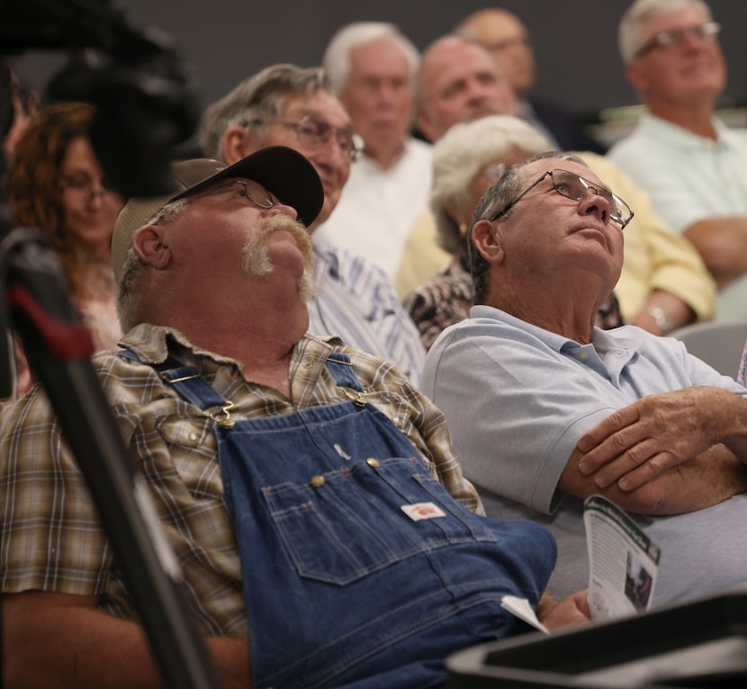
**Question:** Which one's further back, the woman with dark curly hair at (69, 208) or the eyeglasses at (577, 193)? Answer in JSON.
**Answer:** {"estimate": "woman with dark curly hair"}

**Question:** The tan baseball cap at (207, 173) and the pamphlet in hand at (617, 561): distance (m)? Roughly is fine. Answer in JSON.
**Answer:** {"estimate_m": 0.7}

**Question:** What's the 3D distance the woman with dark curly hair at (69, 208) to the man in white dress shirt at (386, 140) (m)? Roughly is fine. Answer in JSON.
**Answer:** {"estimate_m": 1.0}

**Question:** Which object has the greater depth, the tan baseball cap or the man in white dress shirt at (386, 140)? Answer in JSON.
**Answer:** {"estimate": "man in white dress shirt"}

